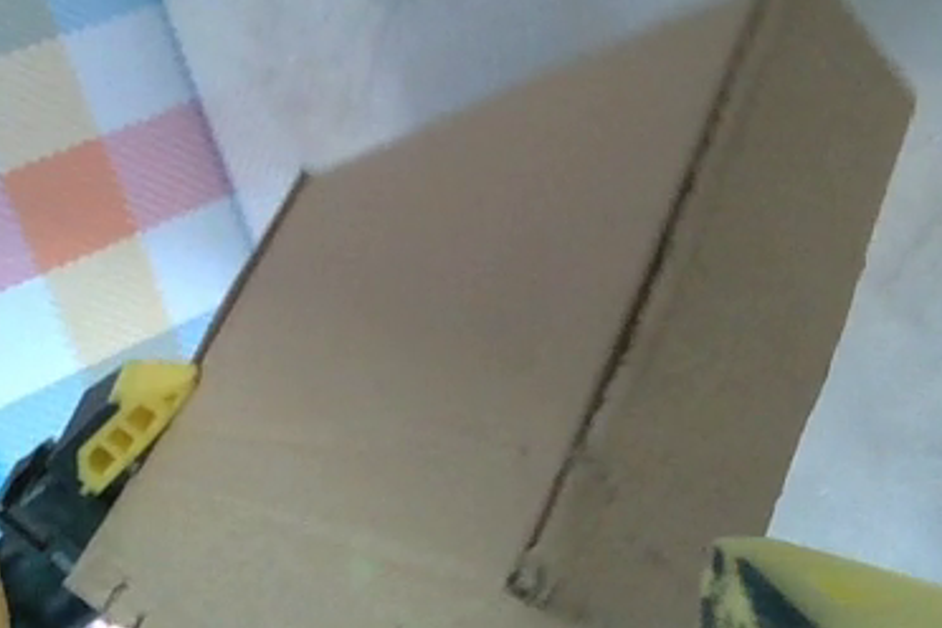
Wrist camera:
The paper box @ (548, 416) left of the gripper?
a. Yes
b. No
b
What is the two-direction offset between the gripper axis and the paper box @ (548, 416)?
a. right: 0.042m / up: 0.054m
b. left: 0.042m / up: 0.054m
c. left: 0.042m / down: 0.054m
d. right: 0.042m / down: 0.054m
d
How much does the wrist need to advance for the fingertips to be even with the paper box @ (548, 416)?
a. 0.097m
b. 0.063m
a
